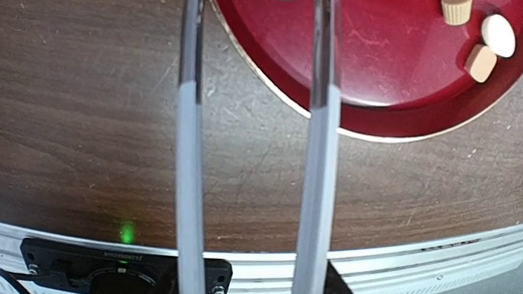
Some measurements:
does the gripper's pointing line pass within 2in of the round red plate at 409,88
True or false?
False
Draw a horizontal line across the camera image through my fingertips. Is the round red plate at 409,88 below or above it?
In the camera image, the round red plate at 409,88 is above the fingertips.
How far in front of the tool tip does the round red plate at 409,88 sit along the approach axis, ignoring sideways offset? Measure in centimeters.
15.4cm ahead.
